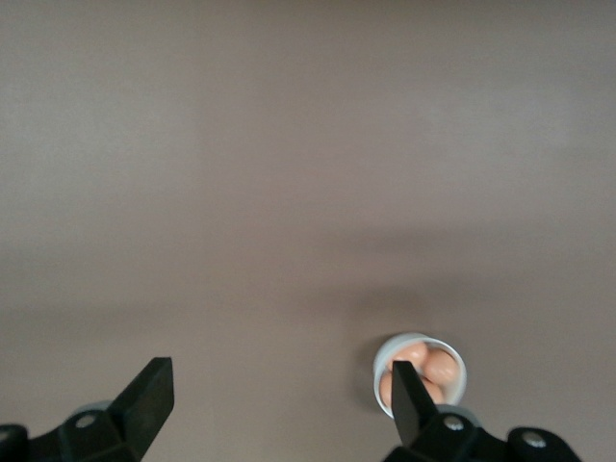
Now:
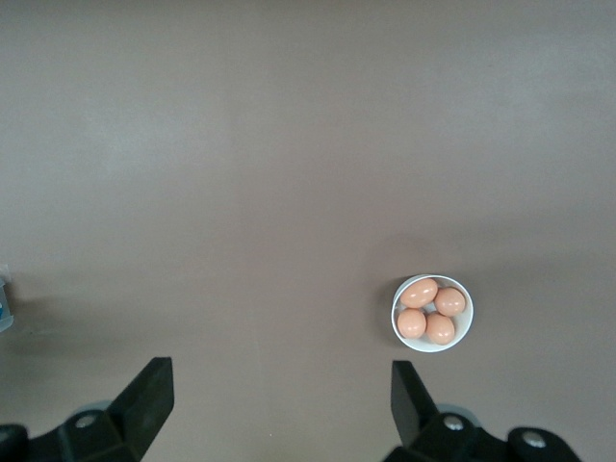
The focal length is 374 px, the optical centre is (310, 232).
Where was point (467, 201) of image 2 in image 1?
[465, 255]
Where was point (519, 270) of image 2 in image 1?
[511, 333]
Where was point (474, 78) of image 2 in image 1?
[484, 121]
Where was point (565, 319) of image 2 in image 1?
[552, 385]
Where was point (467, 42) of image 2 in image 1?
[480, 81]
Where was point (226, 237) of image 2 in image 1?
[184, 278]
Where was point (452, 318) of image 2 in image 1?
[442, 386]
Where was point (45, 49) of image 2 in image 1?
out of view
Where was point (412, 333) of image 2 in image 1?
hidden
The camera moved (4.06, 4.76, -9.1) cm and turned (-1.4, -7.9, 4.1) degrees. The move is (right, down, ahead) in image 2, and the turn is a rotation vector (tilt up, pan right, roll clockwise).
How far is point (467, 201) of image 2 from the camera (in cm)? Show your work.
Match in image 1: (465, 255)
Lens distortion: small
Corrected for the turn = (465, 255) rotated by (1.4, 7.9, -4.1) degrees = (530, 233)
Shift in x = 530 - 467 = 63 px
Pixels from centre = 530 - 310 = 220 px
Depth = (focal length × move right - pixels from centre × move ahead) / shift = (374 × 4.06 - 220 × (-9.1)) / 63 = (1518.44 - (-2002)) / 63 = 3520.44 / 63 = 55.9 cm
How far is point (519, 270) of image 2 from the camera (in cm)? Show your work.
Match in image 1: (511, 333)
Lens distortion: small
Corrected for the turn = (511, 333) rotated by (1.4, 7.9, -4.1) degrees = (589, 314)
Shift in x = 589 - 519 = 70 px
Pixels from centre = 589 - 310 = 279 px
Depth = (focal length × move right - pixels from centre × move ahead) / shift = (374 × 4.06 - 279 × (-9.1)) / 70 = (1518.44 - (-2538.9)) / 70 = 4057.34 / 70 = 58.0 cm
